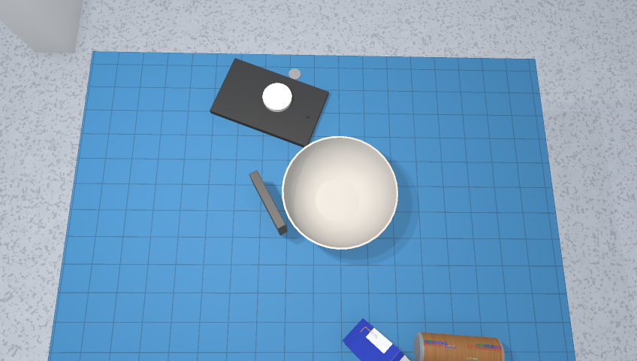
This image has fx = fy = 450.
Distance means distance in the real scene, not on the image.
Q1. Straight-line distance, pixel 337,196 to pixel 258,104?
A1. 0.23 meters

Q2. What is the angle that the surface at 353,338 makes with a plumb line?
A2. 33°

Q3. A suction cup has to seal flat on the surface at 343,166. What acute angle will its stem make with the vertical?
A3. 39°

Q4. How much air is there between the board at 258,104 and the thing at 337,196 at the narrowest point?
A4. 0.04 meters

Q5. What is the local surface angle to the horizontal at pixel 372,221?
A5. 52°

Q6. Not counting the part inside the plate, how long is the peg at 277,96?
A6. 0.01 meters

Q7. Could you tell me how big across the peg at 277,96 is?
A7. 0.05 meters

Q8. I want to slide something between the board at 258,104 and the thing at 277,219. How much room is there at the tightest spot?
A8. 0.09 meters

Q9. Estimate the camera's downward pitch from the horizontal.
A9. 75°

